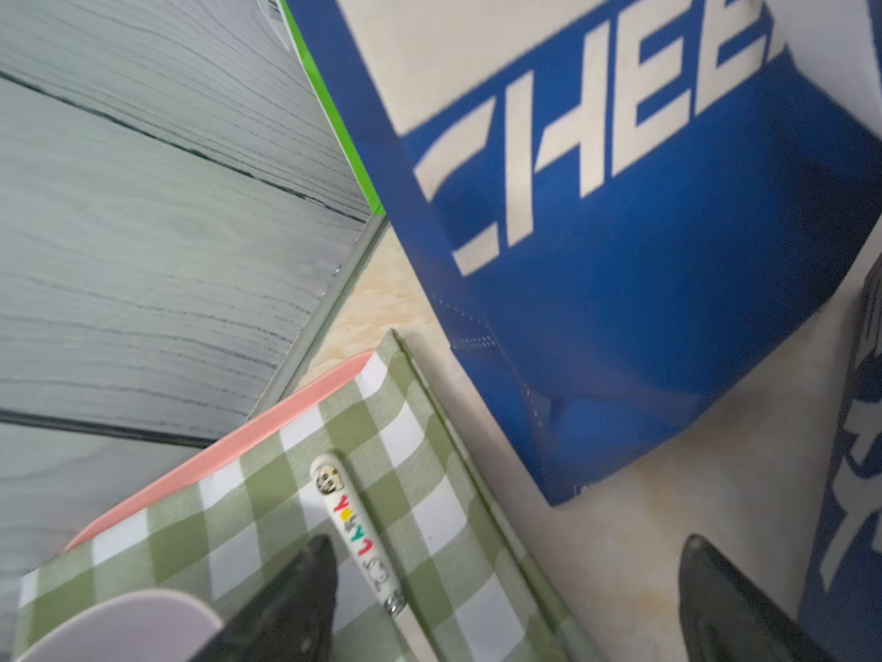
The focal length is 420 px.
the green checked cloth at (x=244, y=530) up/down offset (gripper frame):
86 mm down
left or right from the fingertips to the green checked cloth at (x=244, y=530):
Left
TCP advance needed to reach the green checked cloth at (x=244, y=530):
70 mm
